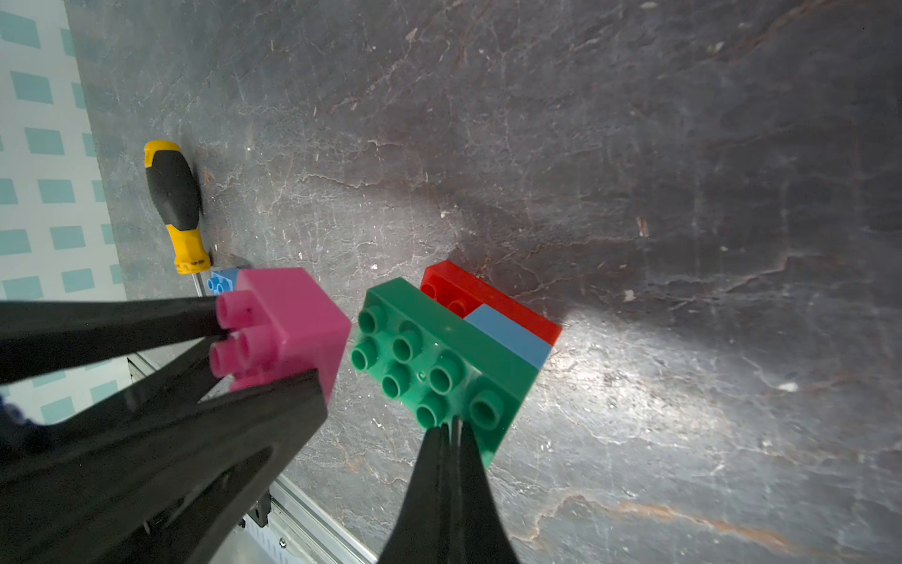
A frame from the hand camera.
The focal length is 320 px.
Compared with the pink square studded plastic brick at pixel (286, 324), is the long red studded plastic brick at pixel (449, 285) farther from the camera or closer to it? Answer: Farther.
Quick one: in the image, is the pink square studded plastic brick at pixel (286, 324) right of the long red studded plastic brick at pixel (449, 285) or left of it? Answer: Left.
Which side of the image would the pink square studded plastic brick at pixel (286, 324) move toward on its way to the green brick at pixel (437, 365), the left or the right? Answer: Right.
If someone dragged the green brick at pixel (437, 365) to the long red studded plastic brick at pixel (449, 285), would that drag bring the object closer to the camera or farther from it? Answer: Farther.
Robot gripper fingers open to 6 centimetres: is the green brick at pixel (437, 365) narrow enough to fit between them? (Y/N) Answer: Y.
